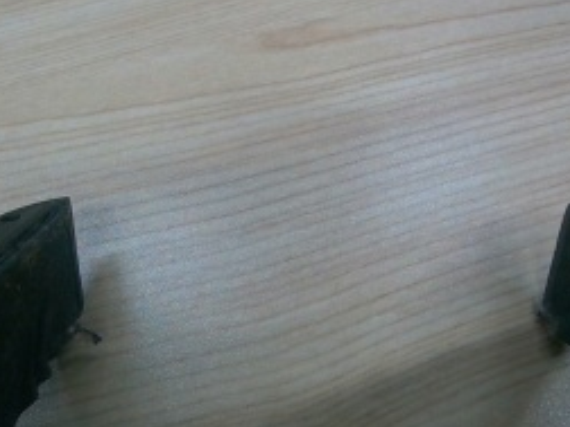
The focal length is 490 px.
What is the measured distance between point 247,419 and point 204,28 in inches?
4.02

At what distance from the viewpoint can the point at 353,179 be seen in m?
0.120

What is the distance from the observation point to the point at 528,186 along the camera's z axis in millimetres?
122

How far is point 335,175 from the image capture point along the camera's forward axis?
120 millimetres

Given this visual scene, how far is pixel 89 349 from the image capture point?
10.2 centimetres

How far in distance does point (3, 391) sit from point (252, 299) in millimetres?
52

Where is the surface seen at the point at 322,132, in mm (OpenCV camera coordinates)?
(9, -21, 125)

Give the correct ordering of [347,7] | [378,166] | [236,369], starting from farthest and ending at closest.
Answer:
[347,7] > [378,166] > [236,369]

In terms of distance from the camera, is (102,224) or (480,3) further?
(480,3)

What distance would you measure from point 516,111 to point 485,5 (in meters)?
0.038

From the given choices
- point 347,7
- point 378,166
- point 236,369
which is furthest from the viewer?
point 347,7

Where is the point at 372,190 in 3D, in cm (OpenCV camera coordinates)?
(2.1, -0.5, 11.9)

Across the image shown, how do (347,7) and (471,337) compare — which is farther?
(347,7)

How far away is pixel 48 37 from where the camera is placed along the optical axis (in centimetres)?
13.1

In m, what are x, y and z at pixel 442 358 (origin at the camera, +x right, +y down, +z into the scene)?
(0.033, 0.031, 0.105)

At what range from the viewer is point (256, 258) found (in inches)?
4.38

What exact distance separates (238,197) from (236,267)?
17 mm

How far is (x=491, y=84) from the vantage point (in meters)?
0.134

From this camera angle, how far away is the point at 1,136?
11.9cm

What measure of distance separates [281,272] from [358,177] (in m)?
0.031

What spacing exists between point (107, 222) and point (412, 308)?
0.235 ft

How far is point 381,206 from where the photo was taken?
118 mm

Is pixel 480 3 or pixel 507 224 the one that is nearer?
pixel 507 224
